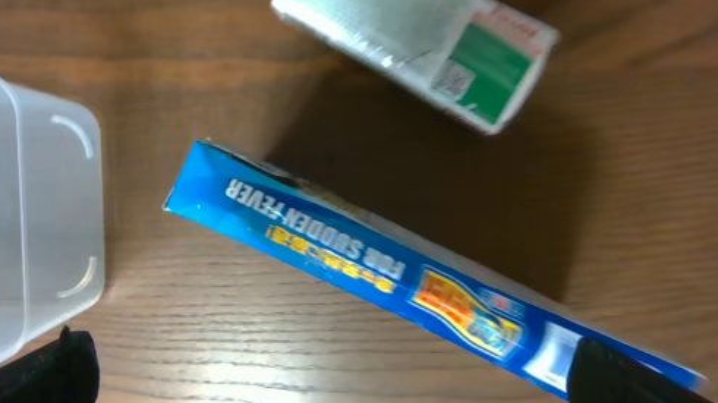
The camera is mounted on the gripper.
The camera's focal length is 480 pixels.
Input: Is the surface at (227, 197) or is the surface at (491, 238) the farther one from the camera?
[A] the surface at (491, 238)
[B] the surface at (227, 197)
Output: [A]
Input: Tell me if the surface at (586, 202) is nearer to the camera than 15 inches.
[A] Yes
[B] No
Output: [A]
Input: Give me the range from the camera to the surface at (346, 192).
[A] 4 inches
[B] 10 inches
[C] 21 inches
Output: [B]
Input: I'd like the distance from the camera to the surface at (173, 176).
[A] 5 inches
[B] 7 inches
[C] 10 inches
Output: [C]
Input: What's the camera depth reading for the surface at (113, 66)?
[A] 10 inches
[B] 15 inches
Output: [A]
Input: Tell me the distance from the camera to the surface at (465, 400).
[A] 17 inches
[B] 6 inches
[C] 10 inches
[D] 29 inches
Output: [C]
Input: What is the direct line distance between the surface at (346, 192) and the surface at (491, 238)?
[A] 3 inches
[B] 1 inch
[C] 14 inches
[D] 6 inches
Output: [A]
